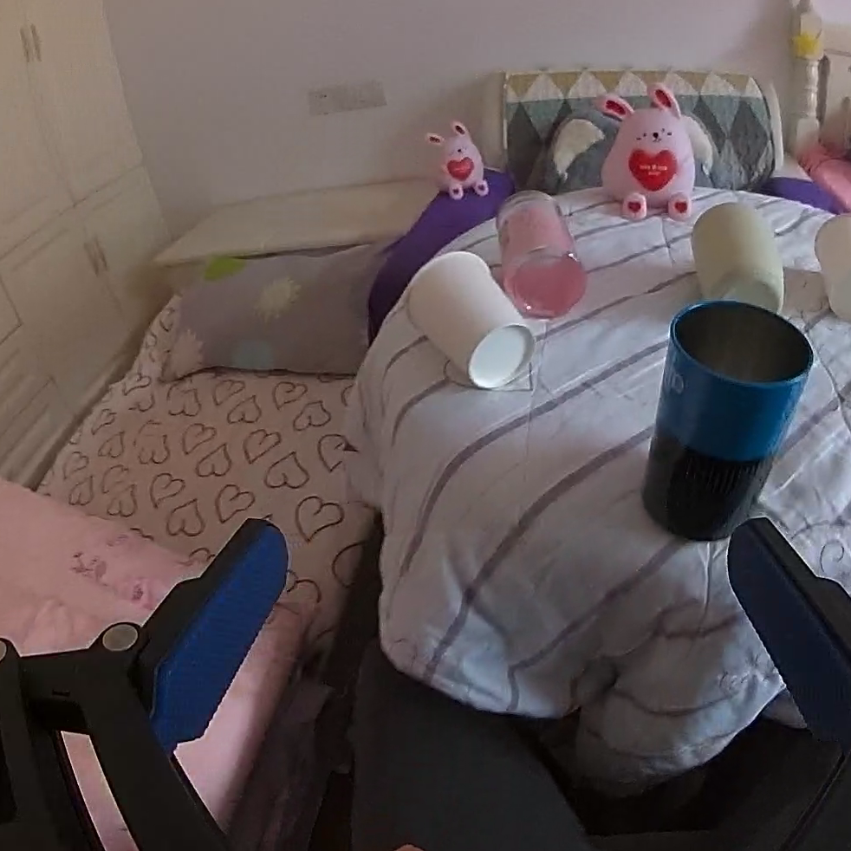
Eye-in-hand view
- If the arm must stay on the far side of the blue cup at (739, 364) from the white cup at (455, 302), which side of the blue cup at (739, 364) should it be on, right or left?
- right
- If the white cup at (455, 302) were nudged slightly to the left in the image, would the gap between it and the blue cup at (739, 364) in the photo shrink?
- no
- Would a depth camera at this viewpoint give the white cup at (455, 302) a greater depth reading than the blue cup at (739, 364)?
- yes
- If a lamp at the camera lit two equally pale objects, which would get more light, the white cup at (455, 302) or the blue cup at (739, 364)?
- the blue cup
